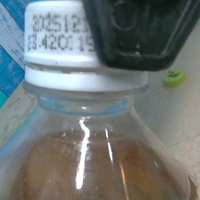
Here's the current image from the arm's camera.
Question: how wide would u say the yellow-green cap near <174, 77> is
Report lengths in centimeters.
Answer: 3.0 cm

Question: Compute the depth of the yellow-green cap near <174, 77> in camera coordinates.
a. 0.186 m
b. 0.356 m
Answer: b

